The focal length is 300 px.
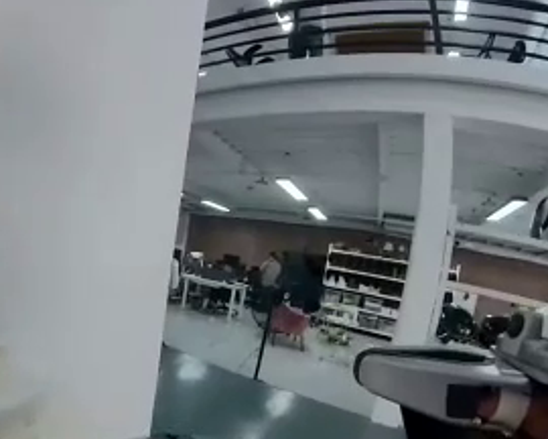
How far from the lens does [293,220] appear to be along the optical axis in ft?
17.41

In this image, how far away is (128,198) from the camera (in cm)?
67.0

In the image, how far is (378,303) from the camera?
4.92 m

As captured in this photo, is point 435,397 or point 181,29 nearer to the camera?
point 435,397

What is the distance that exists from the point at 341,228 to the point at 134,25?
16.249 feet

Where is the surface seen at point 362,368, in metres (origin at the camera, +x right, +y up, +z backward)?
(0.063, -0.094, -0.193)

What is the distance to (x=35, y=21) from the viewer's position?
0.40 metres

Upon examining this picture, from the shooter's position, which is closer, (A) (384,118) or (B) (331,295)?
(A) (384,118)

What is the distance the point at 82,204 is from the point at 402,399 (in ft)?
1.97

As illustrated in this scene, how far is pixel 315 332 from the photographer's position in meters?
4.88

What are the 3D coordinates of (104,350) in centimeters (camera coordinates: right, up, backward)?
(-38.4, -30.2, -59.2)

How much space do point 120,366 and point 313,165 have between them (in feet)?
13.88

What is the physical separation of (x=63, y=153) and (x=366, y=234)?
5144 millimetres

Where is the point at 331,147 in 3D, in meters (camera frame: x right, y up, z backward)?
(0.699, 0.859, -3.901)

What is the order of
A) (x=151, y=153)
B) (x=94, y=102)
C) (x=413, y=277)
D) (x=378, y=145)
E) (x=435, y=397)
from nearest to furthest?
(x=435, y=397), (x=94, y=102), (x=151, y=153), (x=413, y=277), (x=378, y=145)

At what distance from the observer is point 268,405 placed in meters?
2.07

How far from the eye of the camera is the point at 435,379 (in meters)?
0.17

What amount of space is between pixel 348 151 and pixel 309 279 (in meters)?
2.06

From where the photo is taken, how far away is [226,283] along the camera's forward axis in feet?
15.42

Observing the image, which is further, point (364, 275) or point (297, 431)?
point (364, 275)

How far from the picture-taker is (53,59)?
450 millimetres

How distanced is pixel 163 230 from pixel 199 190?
3839 mm

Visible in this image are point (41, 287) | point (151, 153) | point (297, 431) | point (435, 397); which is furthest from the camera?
point (297, 431)
